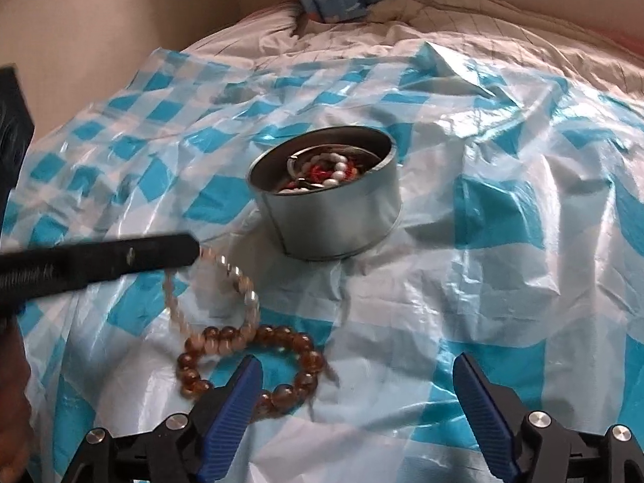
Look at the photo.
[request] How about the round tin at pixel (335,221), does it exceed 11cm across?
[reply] nope
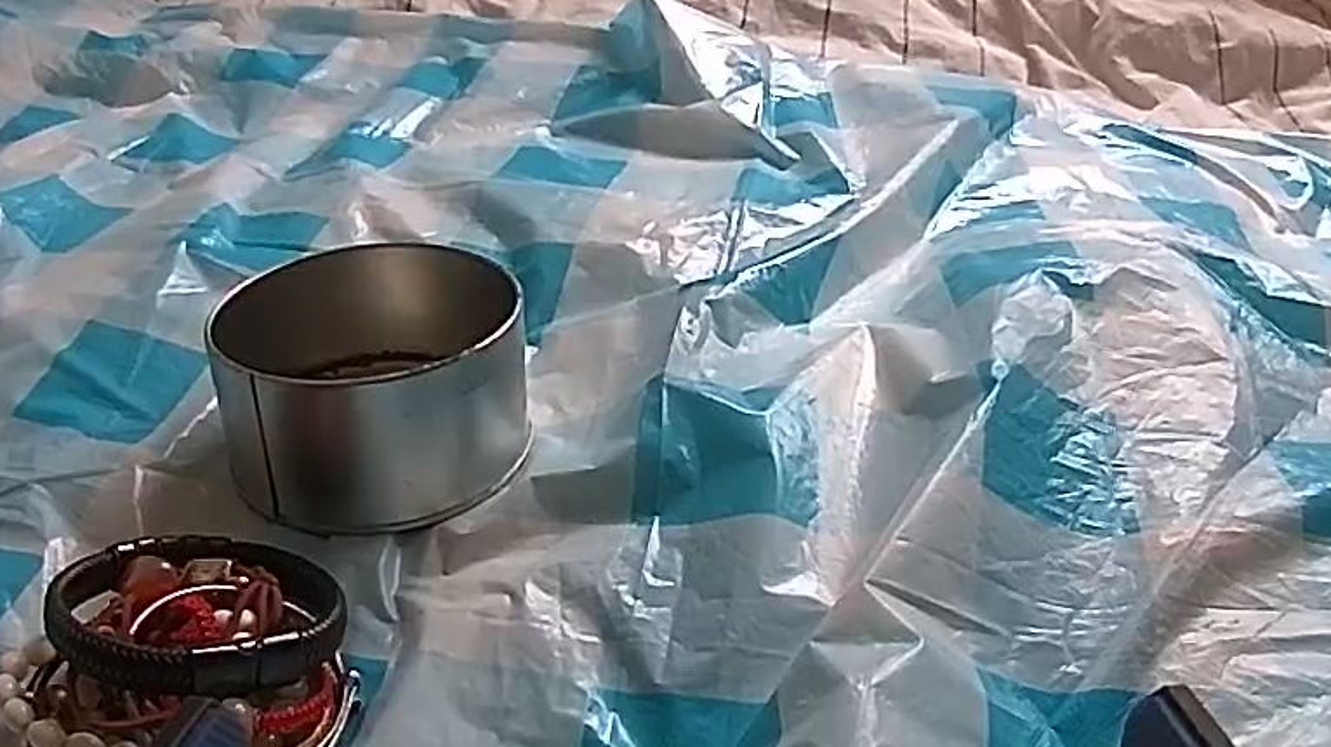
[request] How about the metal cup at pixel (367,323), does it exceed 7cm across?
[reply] yep
